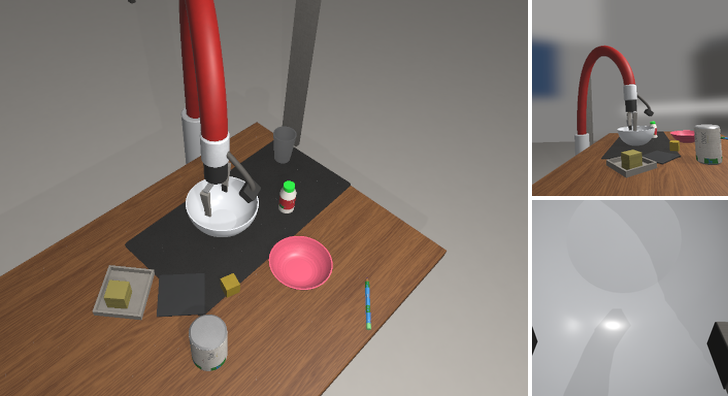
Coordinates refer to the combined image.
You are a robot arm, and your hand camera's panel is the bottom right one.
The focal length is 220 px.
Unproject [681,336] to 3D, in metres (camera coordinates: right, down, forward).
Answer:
(0.037, 0.028, 0.161)

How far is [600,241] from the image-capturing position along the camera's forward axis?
0.139 m

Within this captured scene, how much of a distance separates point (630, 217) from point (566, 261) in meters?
0.050

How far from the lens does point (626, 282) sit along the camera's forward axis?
0.521ft

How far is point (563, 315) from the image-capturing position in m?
0.157

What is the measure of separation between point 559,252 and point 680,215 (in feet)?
0.256

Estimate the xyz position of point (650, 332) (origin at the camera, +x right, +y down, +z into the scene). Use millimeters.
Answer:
(16, 26, 168)

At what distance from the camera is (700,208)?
125mm

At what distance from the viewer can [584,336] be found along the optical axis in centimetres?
16.2

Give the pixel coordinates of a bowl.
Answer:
[619, 291]

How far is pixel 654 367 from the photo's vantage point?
0.527 feet

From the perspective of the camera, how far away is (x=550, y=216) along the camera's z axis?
0.124 m

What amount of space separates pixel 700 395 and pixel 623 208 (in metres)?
0.124

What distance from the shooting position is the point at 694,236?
0.450ft
